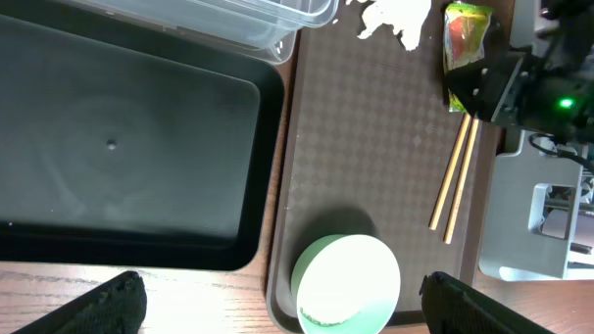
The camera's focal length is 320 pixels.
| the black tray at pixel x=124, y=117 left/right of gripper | left |
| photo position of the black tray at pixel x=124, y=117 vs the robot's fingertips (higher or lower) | higher |
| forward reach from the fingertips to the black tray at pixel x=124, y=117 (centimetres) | 19.7 |
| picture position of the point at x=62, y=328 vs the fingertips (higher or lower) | lower |
